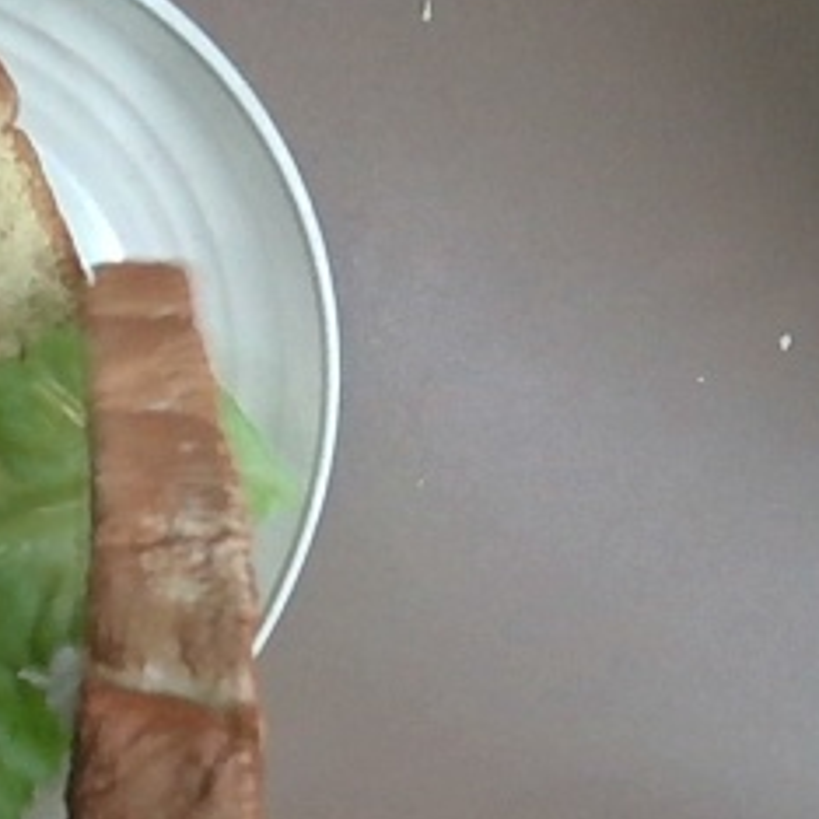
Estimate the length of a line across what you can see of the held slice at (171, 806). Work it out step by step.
True span ≈ 1.8 cm
Opposite edges: (67, 801), (262, 812)
Apparent span = sqrt((262 - 67)^2 + (812 - 801)^2) = 195 px
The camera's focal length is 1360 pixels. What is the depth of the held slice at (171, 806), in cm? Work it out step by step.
Distance from the camera = focal length * true span / apparent span = 1360 * 1.8 / 195 = 12.6 cm
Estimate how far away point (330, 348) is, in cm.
29.0
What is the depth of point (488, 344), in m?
0.344
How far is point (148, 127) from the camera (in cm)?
25.4
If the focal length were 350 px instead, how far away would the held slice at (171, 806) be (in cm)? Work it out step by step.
Distance from the camera = focal length * true span / apparent span = 350 * 1.8 / 195 = 3.2 cm
